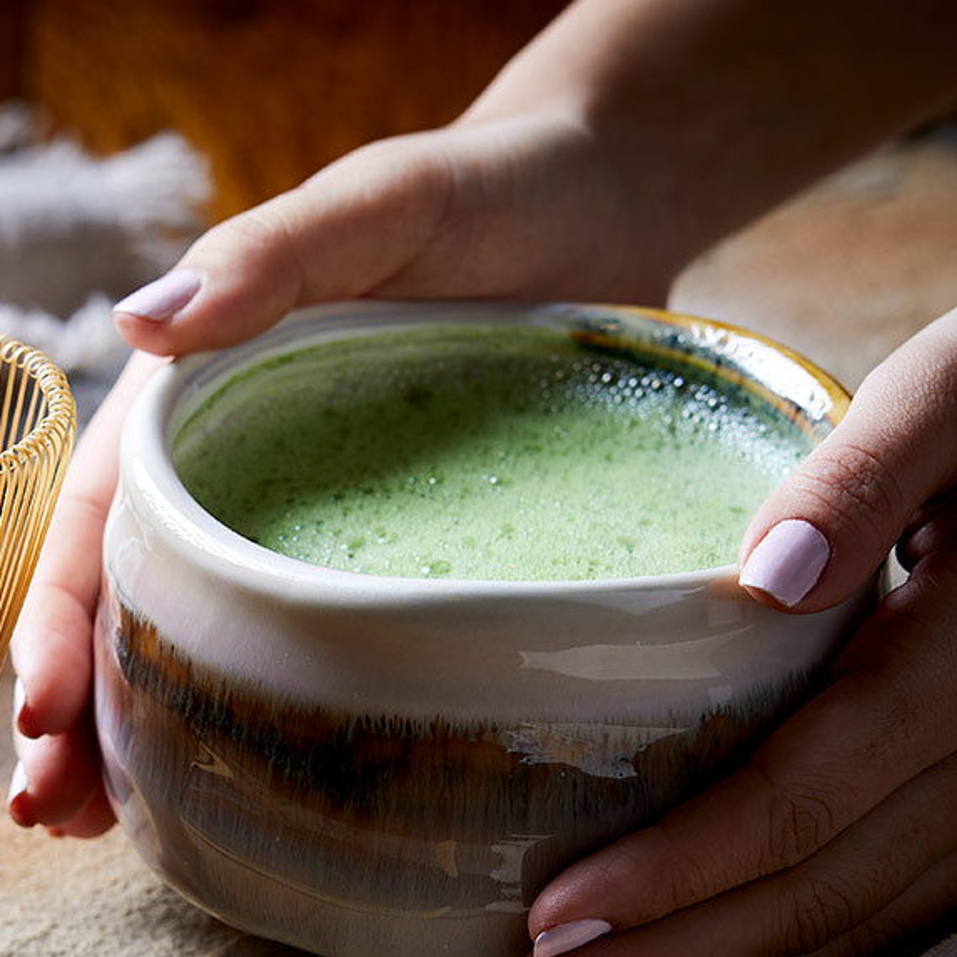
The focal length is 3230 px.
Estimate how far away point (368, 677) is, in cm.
48.2
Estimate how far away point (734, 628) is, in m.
0.488
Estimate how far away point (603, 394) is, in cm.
56.9
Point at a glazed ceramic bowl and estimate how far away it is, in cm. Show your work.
Location: (423, 678)
Endpoints: (109, 779), (864, 598)
Size in the image = sqrt((864 - 109)**2 + (779 - 598)**2) = 776 px
True size ~ 11.9 cm
Depth = focal length * true size / size in the image = 3230 * 11.9 / 776 = 49.5 cm
